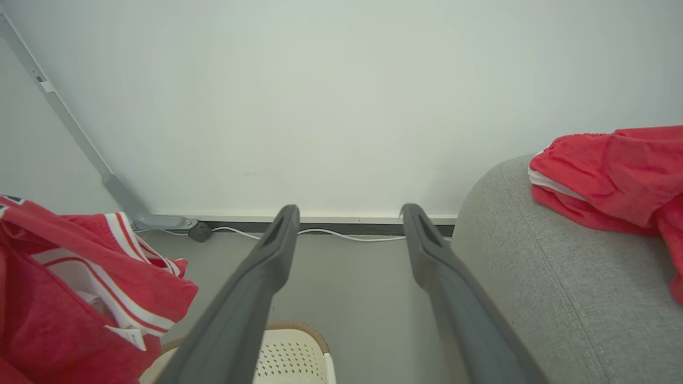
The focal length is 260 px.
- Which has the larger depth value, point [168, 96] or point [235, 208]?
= point [235, 208]
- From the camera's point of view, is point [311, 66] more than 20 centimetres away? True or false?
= true
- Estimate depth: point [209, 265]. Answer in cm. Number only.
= 64.5
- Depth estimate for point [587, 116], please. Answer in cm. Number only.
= 42.6
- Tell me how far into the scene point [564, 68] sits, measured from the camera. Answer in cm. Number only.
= 39.1
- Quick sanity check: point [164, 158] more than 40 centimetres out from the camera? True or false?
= true
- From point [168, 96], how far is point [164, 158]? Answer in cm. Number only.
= 16.7
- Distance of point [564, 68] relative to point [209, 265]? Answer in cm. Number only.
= 80.2
